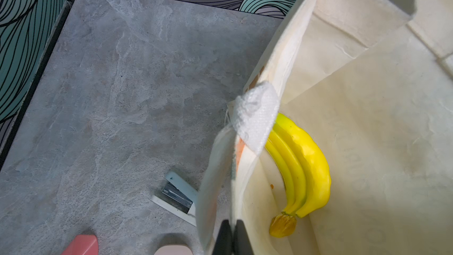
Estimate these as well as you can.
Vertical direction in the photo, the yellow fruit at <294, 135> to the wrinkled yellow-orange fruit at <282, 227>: down.
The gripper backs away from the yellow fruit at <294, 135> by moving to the left.
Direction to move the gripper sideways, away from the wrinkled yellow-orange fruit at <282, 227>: left.
